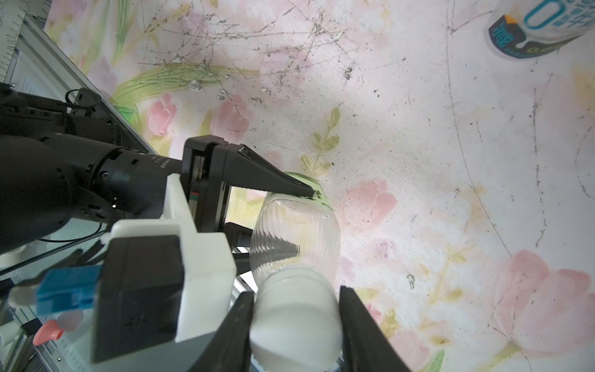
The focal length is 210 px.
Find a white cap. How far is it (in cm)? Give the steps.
Position in the image: (296, 331)
Edge pixels: (252, 319), (340, 319)
Span in pixels = 340 - 252 = 88 px
Physical span ≈ 3.2 cm
Distance = focal length · physical span / span in pixels = 210 · 3.2 / 88 = 7.6 cm
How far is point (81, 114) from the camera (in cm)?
36.5
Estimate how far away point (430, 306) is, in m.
0.26
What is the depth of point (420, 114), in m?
0.24
